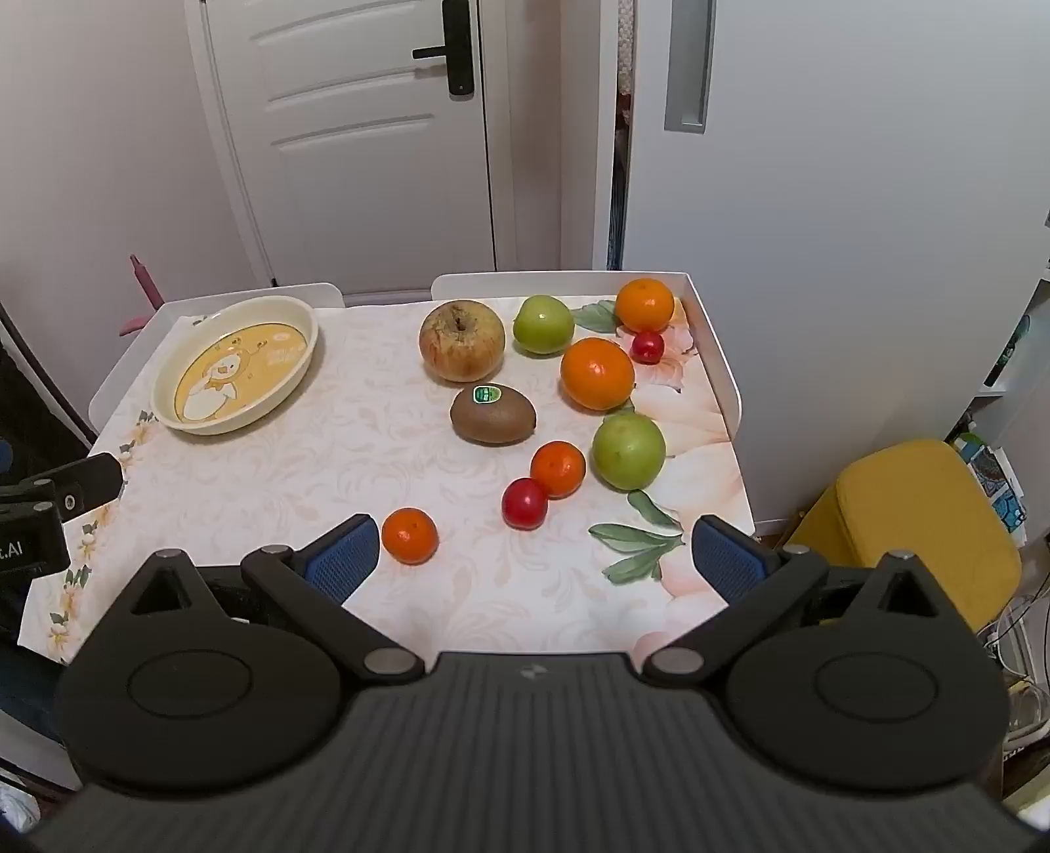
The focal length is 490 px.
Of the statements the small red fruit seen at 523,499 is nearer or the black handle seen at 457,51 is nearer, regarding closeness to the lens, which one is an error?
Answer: the black handle is nearer
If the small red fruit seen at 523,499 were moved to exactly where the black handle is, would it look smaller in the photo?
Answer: yes
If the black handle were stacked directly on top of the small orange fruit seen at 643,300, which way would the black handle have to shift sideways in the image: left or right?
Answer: right
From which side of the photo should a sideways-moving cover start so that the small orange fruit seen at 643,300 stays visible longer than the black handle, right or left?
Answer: left
